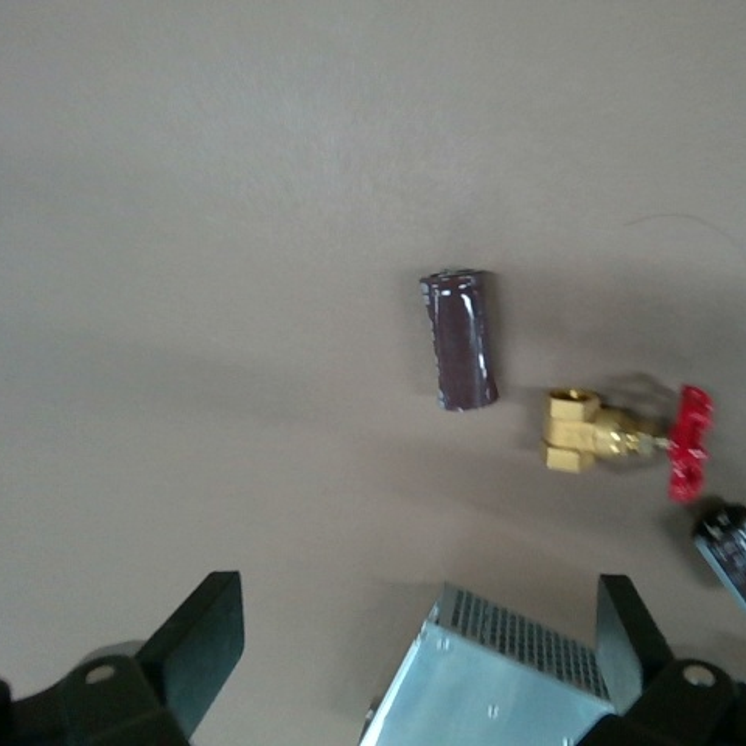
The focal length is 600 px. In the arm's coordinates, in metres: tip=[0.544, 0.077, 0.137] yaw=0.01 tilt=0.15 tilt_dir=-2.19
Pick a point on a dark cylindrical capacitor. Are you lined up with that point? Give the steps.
Dark cylindrical capacitor: at (462, 339)
Where the gripper would land: (462, 441)
Offset right in the image ≈ 0.003 m
Offset up in the image ≈ 0.056 m
Image right, in the arm's axes = (cos(yaw), sin(yaw)) = (cos(0.01), sin(0.01)) = (1.000, 0.010)
Image up, in the arm's axes = (-sin(yaw), cos(yaw)) = (-0.010, 1.000)
Move = offset right * image right + offset up * image up = 0.003 * (1.000, 0.010) + 0.056 * (-0.010, 1.000) = (0.002, 0.056) m
New position = tip + move = (0.544, 0.077) + (0.002, 0.056) = (0.546, 0.133) m
Length of the move = sqrt(0.002^2 + 0.056^2) = 0.056 m
Lined up (within 0.02 m)? 0.056 >= 0.02, so no
